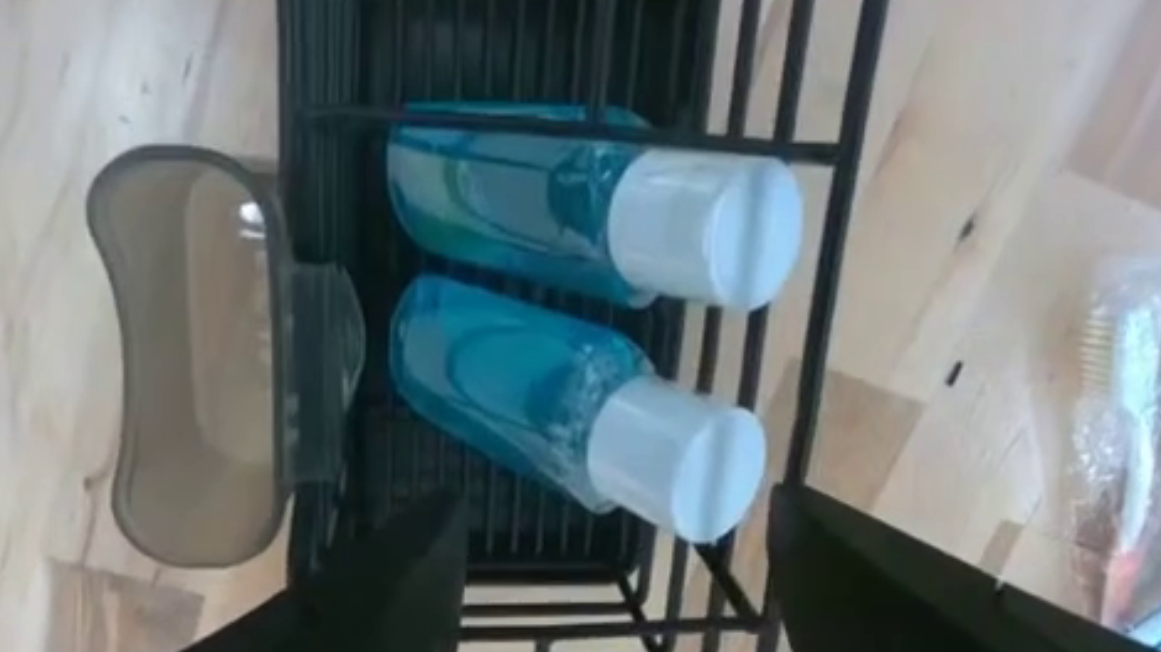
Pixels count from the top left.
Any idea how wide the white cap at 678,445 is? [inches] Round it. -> 1
